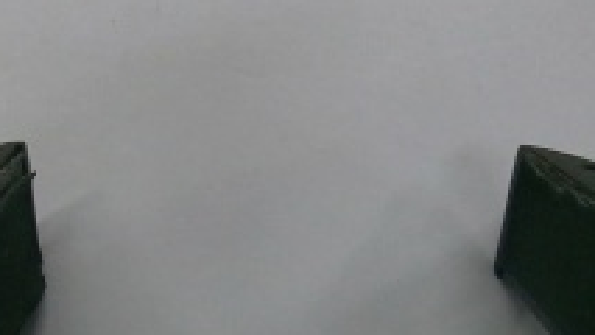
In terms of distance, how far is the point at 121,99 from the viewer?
12.0cm

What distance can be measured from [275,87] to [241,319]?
0.049 meters

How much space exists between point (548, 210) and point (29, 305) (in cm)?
7.9

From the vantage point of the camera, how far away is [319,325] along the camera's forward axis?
0.102 metres

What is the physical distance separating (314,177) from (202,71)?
0.033m

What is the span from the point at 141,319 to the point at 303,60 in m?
0.064

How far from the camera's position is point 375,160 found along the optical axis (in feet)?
0.392

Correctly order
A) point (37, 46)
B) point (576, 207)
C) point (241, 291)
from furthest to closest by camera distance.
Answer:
point (37, 46), point (241, 291), point (576, 207)

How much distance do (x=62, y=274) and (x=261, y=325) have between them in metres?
0.035

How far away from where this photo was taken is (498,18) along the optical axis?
14.2 centimetres

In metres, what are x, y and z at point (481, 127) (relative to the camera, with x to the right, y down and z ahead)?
(0.036, -0.008, 0.126)

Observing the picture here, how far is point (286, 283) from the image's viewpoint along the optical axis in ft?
0.344

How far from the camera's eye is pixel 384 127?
0.406ft

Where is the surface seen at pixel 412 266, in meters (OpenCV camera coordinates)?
(0.020, 0.018, 0.109)

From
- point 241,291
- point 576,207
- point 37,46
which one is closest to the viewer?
point 576,207

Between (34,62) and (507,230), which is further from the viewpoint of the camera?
(34,62)

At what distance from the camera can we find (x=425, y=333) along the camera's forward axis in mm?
103

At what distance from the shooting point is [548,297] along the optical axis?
0.088 metres

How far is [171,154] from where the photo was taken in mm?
115

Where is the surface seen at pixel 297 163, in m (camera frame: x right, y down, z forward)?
(0.000, -0.001, 0.117)

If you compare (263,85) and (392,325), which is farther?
(263,85)

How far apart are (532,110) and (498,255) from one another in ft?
0.119

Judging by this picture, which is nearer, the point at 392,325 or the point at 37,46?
the point at 392,325
